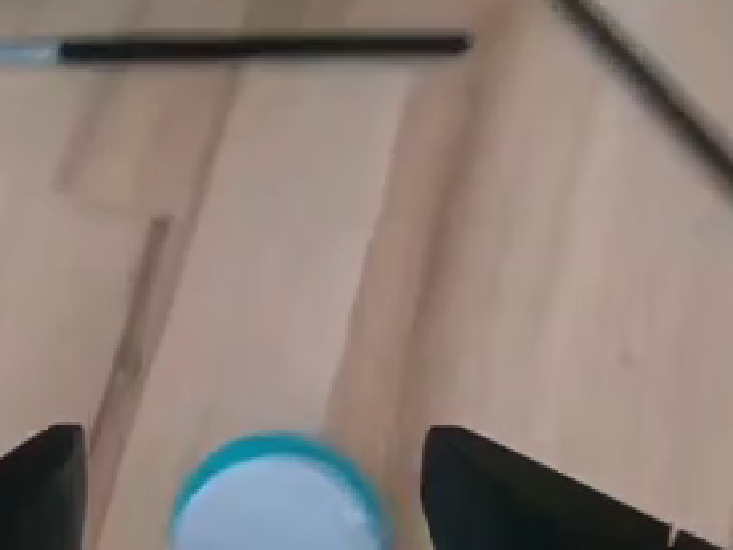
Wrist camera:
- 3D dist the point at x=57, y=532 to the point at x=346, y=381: 12.5 centimeters
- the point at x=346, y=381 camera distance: 20.7 centimeters
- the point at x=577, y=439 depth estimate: 20.9 centimeters
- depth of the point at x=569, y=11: 23.0 centimeters
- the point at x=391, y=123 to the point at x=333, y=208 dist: 2.6 centimeters
